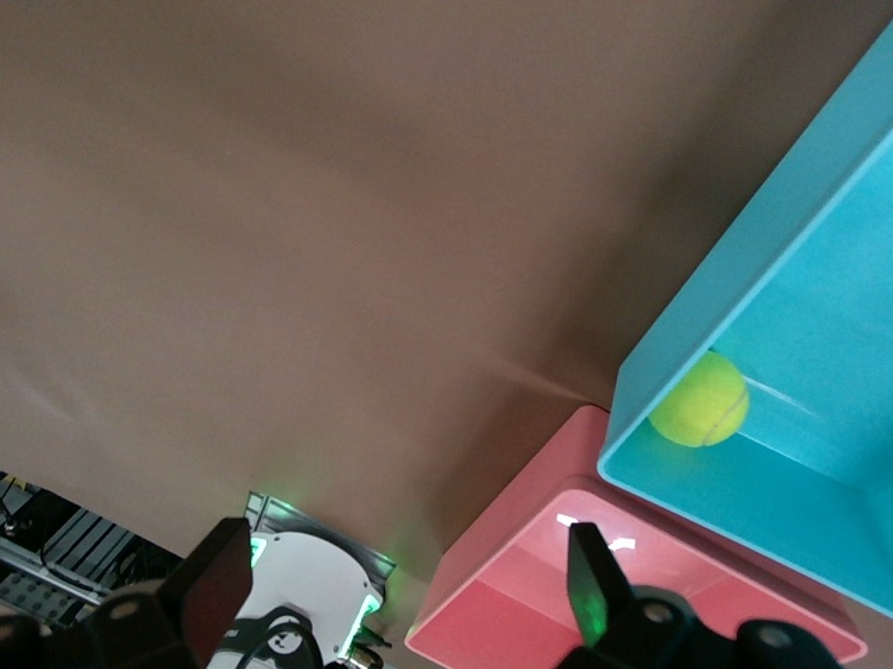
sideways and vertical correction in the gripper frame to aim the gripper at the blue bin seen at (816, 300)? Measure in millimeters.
268 mm to the right, 60 mm up.
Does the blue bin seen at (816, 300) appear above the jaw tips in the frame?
Yes.
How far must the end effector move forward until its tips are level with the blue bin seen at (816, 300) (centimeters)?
21.5 cm.
